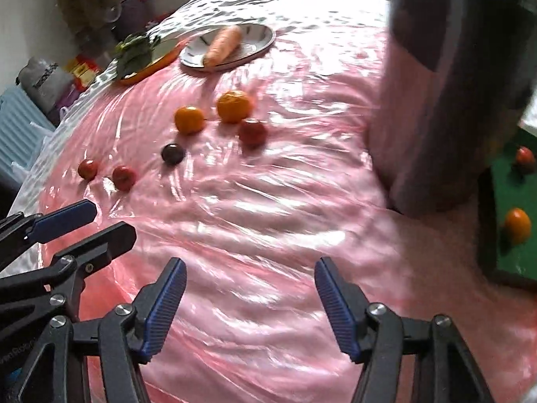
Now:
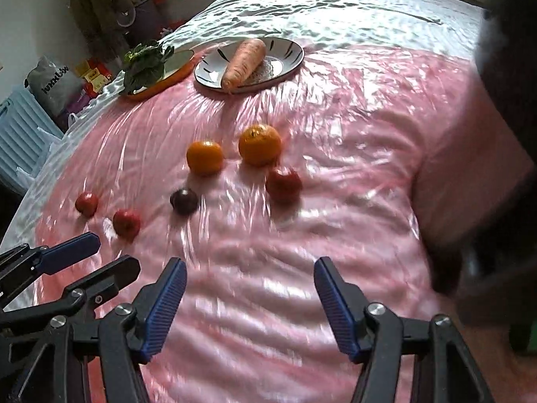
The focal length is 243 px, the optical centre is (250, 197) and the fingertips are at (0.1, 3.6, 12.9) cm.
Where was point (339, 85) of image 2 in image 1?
[302, 58]
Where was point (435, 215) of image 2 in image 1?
[384, 152]
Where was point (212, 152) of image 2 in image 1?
[195, 115]
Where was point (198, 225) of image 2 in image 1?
[184, 170]
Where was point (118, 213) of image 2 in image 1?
[117, 168]
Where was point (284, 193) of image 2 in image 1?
[252, 139]
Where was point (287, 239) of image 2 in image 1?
[255, 171]
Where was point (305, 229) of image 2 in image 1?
[270, 162]
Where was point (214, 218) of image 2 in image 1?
[196, 162]
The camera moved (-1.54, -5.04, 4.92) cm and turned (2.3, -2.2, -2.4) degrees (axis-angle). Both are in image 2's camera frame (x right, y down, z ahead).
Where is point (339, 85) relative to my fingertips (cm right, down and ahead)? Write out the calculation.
Match in image 1: (302, 58)
Lens distortion: too large to triangulate
Estimated depth ~ 28.0 cm
Right of the camera ~ 11.8 cm
Down from the camera ~ -14.7 cm
From the fingertips = (right, down, depth) - fingertips = (11.8, -14.7, 28.0) - (0.1, 3.6, 12.9) = (11.7, -18.3, 15.1) cm
Is that point where the fingertips would close? no
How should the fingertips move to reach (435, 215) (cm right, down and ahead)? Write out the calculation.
Match in image 1: (384, 152)
Lens distortion: too large to triangulate
Estimated depth ~ 16.2 cm
Right of the camera ~ 15.9 cm
Down from the camera ~ 1.6 cm
From the fingertips = (right, down, depth) - fingertips = (15.9, 1.6, 16.2) - (0.1, 3.6, 12.9) = (15.8, -2.0, 3.3) cm
Is that point where the fingertips would close? no
